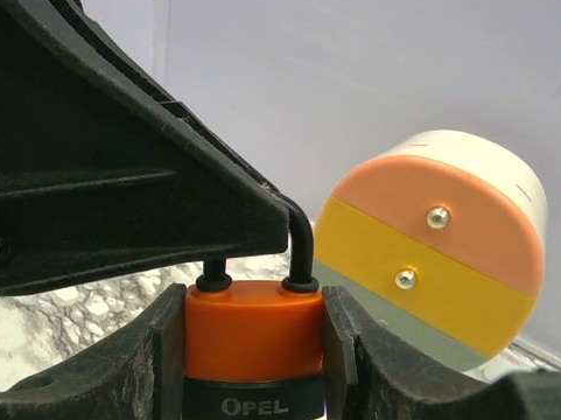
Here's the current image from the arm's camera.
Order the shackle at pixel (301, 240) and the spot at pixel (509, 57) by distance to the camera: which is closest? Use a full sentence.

Weighing the shackle at pixel (301, 240) against the spot at pixel (509, 57) for camera distance, the nearer is the shackle at pixel (301, 240).

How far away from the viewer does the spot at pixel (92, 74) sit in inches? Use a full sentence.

Measured from the camera, the spot at pixel (92, 74) is 4.0 inches away.

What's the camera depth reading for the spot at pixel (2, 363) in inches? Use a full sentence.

The spot at pixel (2, 363) has a depth from the camera of 16.5 inches.

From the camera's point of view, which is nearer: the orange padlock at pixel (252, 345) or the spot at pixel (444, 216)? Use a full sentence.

Of the orange padlock at pixel (252, 345) and the spot at pixel (444, 216), the camera is closer to the orange padlock at pixel (252, 345).

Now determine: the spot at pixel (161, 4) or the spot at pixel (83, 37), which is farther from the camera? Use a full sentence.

From the camera's viewpoint, the farther of the spot at pixel (161, 4) and the spot at pixel (83, 37) is the spot at pixel (161, 4).

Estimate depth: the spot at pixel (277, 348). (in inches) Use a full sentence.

Along the camera's viewing axis, the spot at pixel (277, 348) is 5.1 inches out.

